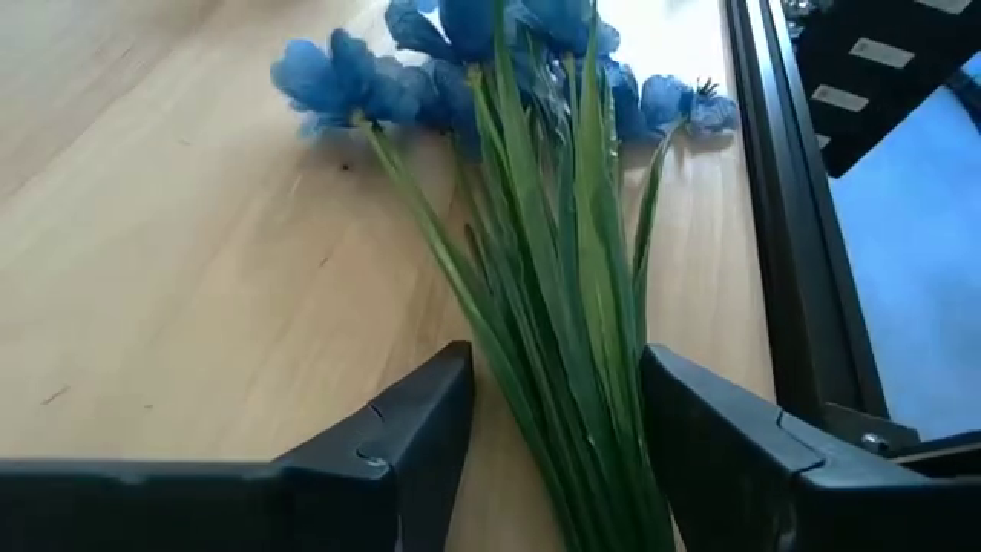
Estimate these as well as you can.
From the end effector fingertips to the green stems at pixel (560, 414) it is 0.015 m.
